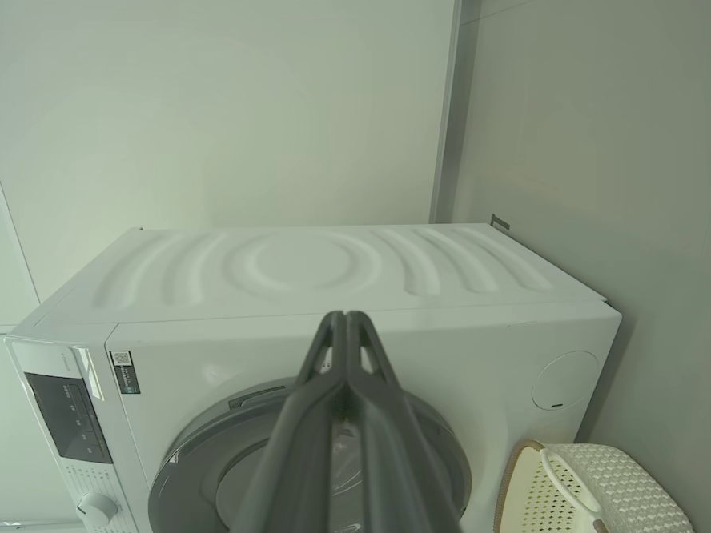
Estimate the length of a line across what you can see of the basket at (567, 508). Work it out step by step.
Actual size ≈ 26.1 cm
Edges: (496, 508), (679, 508)
Apparent size = 679 − 496 = 183 px
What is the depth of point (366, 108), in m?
0.966
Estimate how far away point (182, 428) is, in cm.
52.6
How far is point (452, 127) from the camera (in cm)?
108.7
